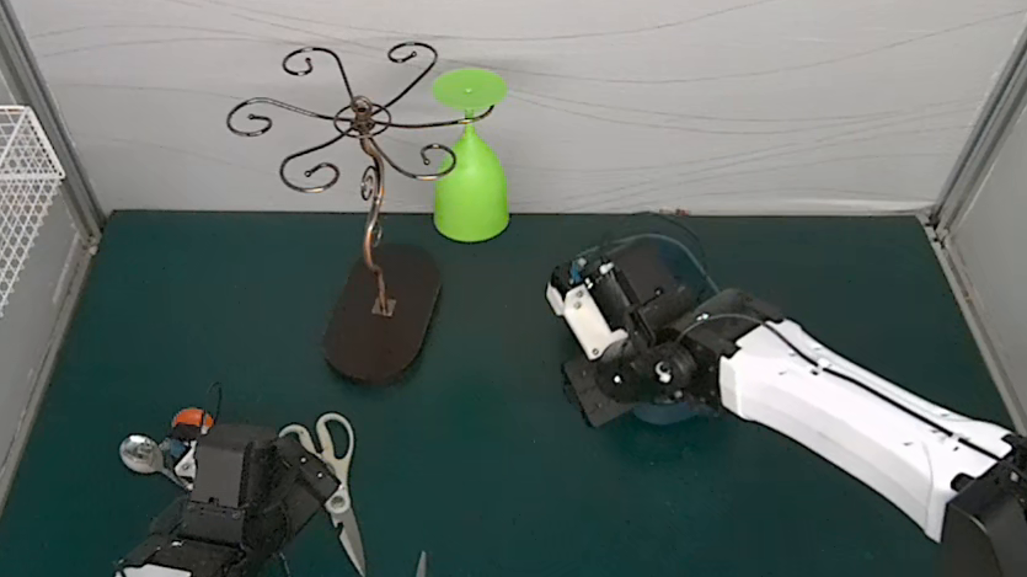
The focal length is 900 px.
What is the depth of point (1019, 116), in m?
1.111
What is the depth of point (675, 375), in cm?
64.8
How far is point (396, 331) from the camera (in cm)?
109.8
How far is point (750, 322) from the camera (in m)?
0.639
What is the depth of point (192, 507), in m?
0.691
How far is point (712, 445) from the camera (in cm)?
103.7
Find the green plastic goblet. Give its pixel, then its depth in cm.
(469, 185), 94.5 cm
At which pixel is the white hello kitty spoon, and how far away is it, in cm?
(144, 457), 98.2 cm
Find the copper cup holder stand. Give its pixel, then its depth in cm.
(381, 326), 110.8 cm
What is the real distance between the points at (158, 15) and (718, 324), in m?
0.745
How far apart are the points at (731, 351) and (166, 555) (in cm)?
42.3
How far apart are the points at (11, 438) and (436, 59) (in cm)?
67.4
